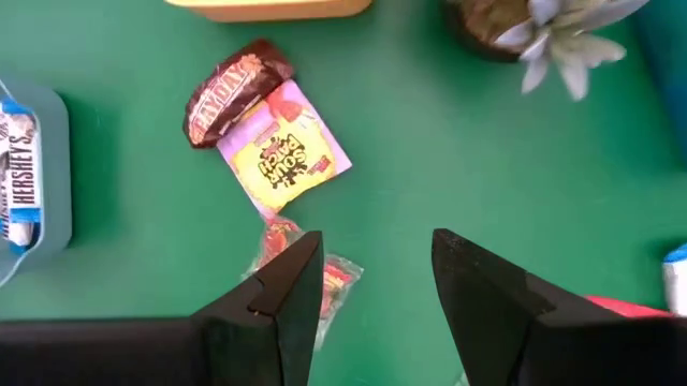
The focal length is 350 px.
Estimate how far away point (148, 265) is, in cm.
29.0
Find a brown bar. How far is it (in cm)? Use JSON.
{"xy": [235, 91], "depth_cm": 24.8}
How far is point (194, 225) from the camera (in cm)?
28.4
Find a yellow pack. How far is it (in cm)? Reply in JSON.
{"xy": [283, 156], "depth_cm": 26.5}
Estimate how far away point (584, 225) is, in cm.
27.1
